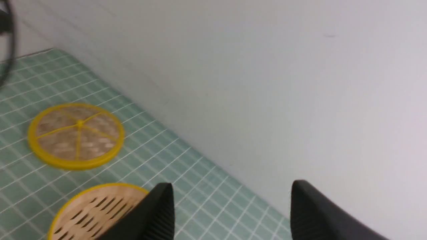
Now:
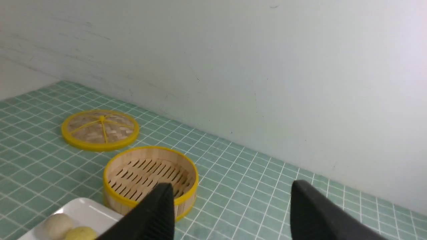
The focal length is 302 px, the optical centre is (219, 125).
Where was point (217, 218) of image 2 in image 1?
out of view
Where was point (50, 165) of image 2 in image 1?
[0, 184]
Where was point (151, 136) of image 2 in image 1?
[135, 153]
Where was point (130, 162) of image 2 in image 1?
[95, 198]
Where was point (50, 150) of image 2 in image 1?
[6, 159]
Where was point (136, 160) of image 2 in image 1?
[103, 196]
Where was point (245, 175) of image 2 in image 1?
[232, 232]
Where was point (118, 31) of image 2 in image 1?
[121, 12]
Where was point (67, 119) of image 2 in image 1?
[41, 113]
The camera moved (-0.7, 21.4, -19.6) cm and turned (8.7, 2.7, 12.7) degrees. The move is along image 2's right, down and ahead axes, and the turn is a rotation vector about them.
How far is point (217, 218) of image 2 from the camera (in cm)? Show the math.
Match in image 1: out of view, so can't triangulate
Depth by eye ≈ 72.5 cm
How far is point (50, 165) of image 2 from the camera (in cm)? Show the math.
Match in image 1: (0, 184)
Lens distortion: small
Without the rotation = (0, 184) rotated by (-8.7, -2.7, -12.7) degrees = (-10, 290)
Disparity in y = 290 - 165 = 125 px
Pixels from centre = 290 - 125 = 165 px
Depth = (focal length · move down - pixels from centre · move ahead) / disparity = (302 · 21.4 - 165 · (-19.6)) / 125 = (6462.8 - (-3234)) / 125 = 9696.8 / 125 = 77.6 cm
